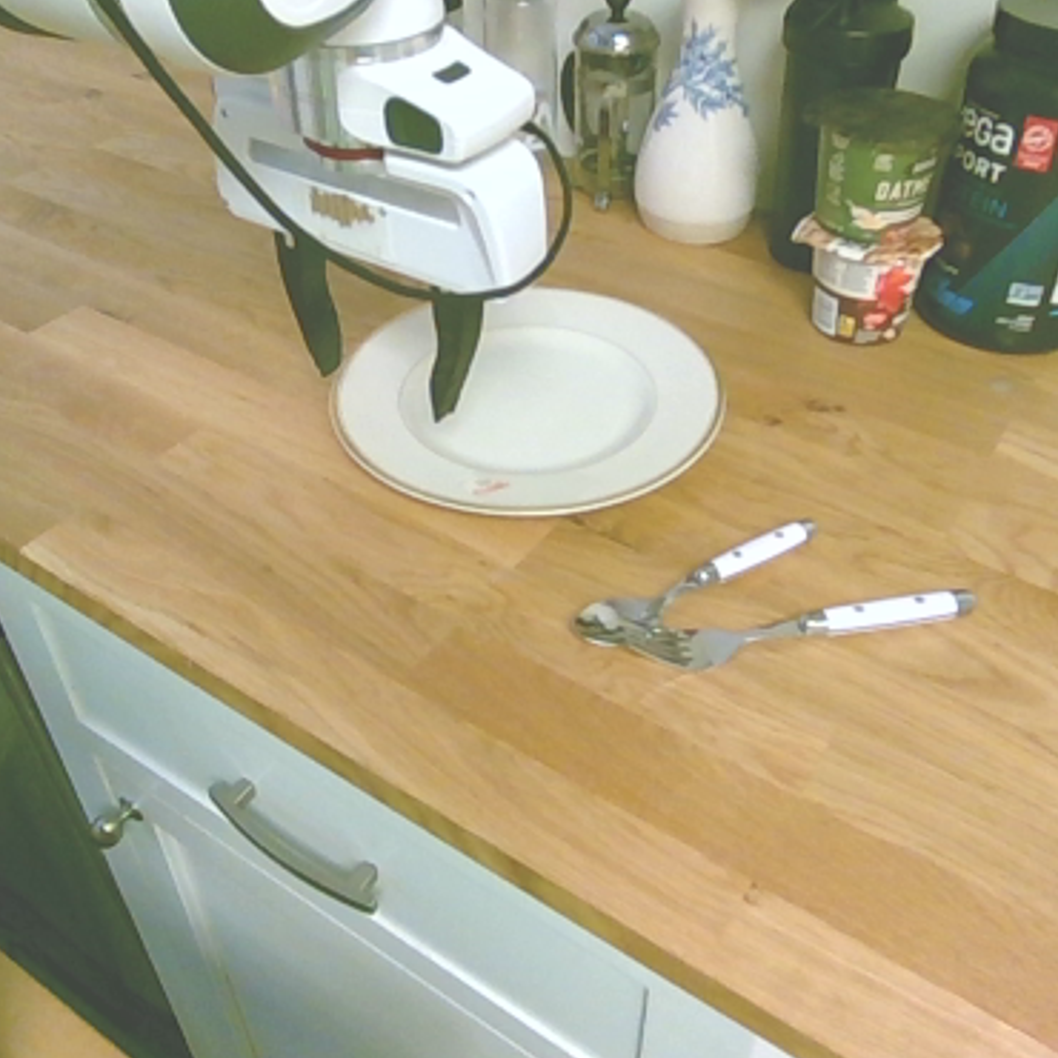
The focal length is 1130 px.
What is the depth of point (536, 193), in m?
0.553
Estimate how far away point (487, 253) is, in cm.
55.0
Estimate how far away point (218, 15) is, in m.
0.413
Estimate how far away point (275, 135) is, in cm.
59.1
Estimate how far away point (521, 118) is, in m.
0.537
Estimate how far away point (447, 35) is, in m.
0.546
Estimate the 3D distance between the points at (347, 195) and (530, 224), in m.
0.101
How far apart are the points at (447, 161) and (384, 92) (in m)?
0.041
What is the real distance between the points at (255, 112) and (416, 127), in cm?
11.9
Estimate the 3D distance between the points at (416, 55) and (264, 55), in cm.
10.3
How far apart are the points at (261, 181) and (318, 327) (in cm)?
9.2
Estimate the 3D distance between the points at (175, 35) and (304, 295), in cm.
24.0
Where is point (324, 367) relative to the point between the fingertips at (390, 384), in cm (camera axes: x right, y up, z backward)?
-4.1, 1.1, -0.7
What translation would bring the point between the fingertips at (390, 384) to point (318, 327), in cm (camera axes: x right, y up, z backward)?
-4.1, 3.3, 1.1
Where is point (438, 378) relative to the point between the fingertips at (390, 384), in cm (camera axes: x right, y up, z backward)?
3.3, 0.0, 4.4
